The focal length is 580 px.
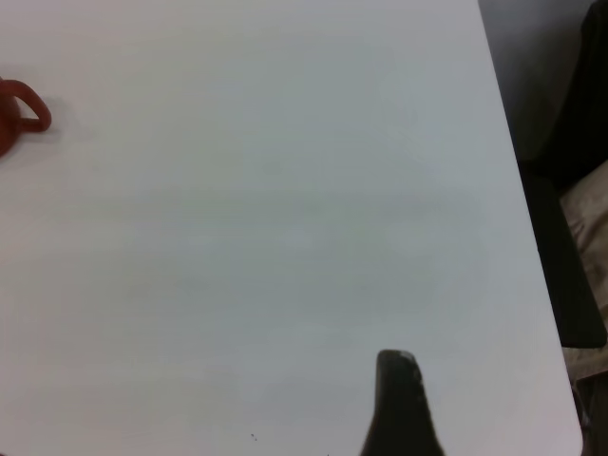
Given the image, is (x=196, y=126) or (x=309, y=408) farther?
(x=196, y=126)

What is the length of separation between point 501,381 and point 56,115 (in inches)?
19.04

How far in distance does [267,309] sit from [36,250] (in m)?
0.210

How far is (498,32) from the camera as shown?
0.953 meters

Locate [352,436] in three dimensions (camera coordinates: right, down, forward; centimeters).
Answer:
(4.1, 15.5, 44.3)

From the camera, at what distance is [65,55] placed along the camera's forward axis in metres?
0.624

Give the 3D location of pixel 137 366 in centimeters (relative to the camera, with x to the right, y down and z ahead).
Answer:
(-12.9, 10.7, 46.4)

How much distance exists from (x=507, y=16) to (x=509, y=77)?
0.128m

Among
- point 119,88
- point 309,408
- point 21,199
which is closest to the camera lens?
point 309,408

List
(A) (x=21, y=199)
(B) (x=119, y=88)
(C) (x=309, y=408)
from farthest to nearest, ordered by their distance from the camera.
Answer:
1. (B) (x=119, y=88)
2. (A) (x=21, y=199)
3. (C) (x=309, y=408)

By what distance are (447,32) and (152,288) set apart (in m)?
0.433

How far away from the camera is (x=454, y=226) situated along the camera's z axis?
53.5cm

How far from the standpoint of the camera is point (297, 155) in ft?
1.869

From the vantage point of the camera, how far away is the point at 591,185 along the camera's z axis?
2.677 feet

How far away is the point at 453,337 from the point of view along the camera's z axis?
1.586 feet

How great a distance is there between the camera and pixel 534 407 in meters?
0.457

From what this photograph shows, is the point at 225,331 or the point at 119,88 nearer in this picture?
the point at 225,331

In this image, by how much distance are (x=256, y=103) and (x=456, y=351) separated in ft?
1.034

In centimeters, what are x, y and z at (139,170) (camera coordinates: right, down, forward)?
(-15.3, -6.0, 55.5)

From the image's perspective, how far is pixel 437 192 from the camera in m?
0.553

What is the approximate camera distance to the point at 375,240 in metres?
0.525

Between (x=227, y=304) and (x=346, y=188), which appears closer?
(x=227, y=304)

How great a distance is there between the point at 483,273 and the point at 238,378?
231 millimetres
